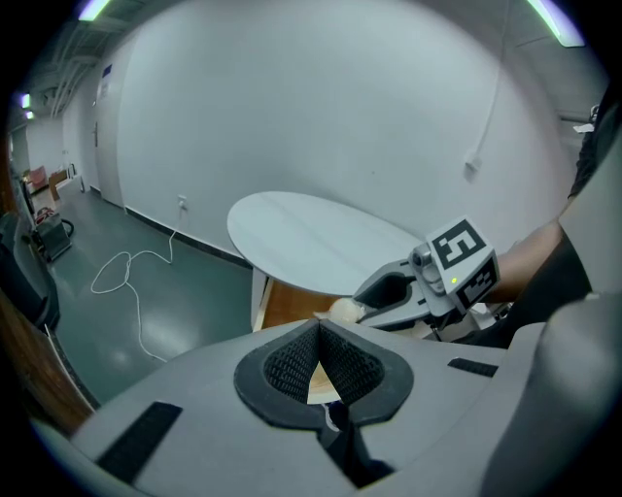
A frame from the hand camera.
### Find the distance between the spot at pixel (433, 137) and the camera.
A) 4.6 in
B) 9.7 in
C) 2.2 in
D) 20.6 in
D)

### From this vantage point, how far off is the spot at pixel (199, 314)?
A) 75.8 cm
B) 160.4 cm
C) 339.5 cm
A)

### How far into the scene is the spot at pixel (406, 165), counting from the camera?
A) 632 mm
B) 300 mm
A)

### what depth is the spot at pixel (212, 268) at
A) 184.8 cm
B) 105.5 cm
B)

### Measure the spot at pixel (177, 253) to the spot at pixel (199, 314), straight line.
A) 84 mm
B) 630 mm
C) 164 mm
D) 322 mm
B)

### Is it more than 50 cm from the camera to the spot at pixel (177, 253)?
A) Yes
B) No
A)

